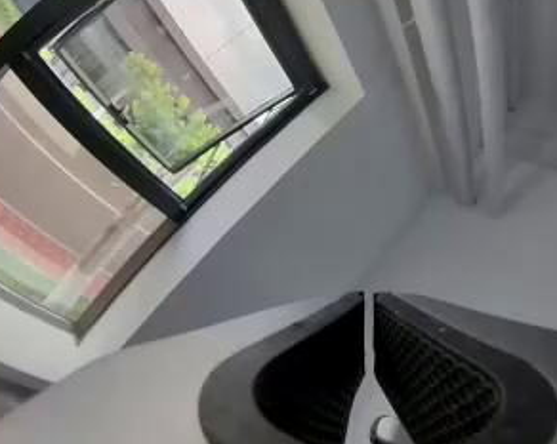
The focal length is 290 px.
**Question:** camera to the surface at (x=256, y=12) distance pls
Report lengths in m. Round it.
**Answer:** 0.95 metres.

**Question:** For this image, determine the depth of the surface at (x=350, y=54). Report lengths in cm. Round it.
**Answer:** 92 centimetres.

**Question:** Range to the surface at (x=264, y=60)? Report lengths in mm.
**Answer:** It's about 1193 millimetres away.

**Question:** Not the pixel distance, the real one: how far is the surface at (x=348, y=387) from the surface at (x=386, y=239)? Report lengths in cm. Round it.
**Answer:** That's roughly 169 centimetres.

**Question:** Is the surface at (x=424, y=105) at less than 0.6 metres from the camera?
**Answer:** No.

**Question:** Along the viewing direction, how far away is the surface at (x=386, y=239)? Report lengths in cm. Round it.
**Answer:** 168 centimetres, roughly.

